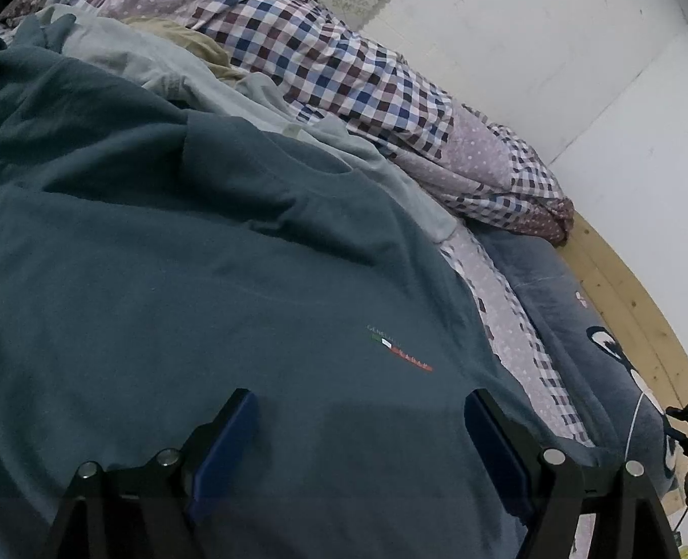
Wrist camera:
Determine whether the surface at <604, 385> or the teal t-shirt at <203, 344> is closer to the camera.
The teal t-shirt at <203, 344>.

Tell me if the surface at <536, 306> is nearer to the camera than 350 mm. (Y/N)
N.

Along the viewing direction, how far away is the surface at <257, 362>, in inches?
5.6 in.

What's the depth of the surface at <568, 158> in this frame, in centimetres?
114.2 cm.

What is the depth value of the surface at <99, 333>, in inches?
4.0 in.

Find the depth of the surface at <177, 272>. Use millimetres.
147 mm.

